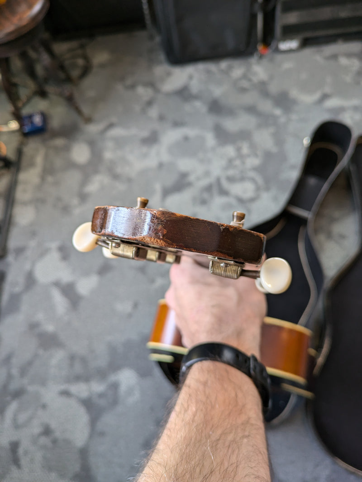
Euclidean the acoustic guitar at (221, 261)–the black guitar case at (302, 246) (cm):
63.6
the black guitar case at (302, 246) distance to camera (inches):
46.7
